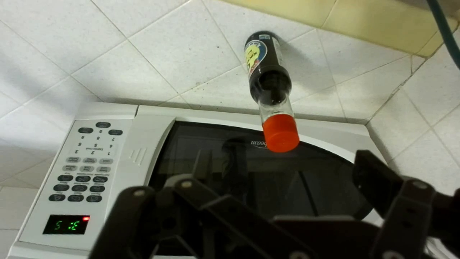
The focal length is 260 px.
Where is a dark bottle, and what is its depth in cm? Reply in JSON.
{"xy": [270, 85], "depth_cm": 27.5}
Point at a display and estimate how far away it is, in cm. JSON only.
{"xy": [63, 224], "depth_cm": 27.1}
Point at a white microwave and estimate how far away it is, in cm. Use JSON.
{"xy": [133, 145], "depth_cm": 32.2}
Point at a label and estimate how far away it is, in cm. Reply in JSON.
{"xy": [256, 47], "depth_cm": 32.0}
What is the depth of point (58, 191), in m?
0.292
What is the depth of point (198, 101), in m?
0.429
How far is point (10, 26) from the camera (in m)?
0.321
